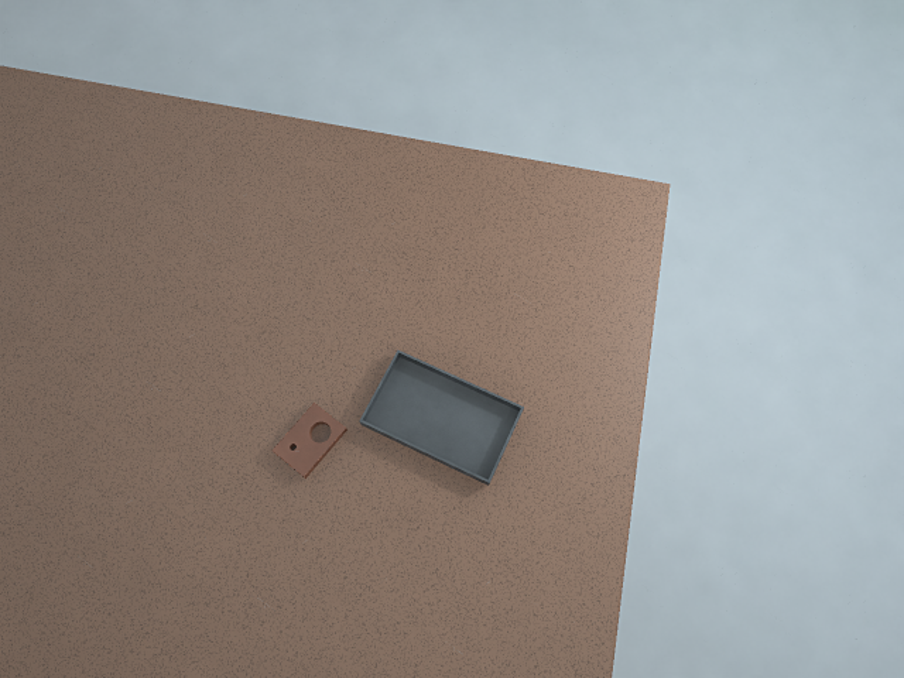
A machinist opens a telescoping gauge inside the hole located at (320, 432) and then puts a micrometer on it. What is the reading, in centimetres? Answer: 2.1
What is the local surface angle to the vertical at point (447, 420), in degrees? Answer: 90
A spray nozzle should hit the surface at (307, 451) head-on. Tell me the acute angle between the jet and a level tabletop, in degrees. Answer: 90
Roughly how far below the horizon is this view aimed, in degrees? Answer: 69
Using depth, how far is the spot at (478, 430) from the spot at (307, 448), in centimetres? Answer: 16.6
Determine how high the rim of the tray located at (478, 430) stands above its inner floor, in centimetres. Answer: 1.3
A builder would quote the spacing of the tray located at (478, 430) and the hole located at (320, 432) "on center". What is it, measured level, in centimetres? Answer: 11.9
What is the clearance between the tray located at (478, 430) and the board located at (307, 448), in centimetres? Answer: 1.4
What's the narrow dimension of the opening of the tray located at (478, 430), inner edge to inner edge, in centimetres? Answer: 7.7
